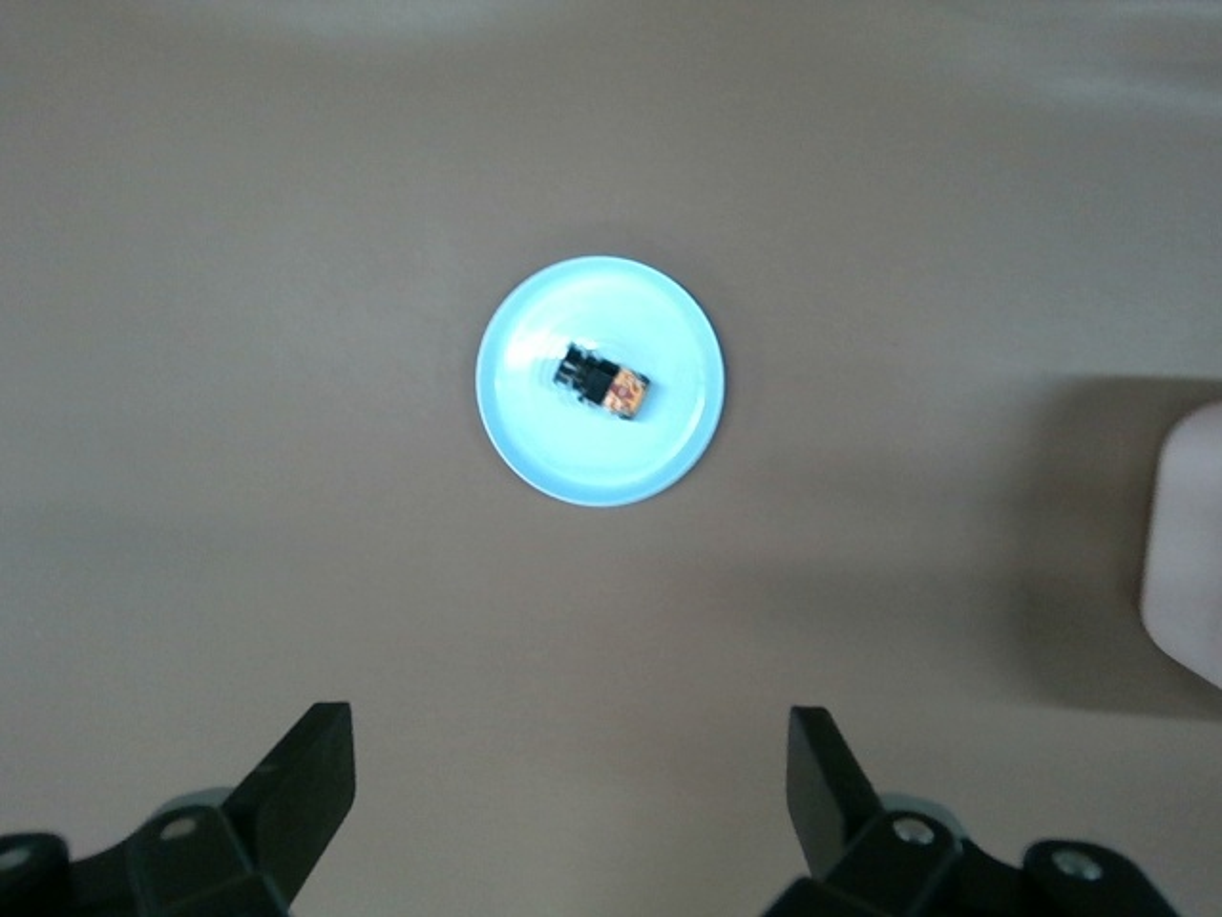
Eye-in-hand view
width across the light blue plate near (x=613, y=306) (mm) = 186
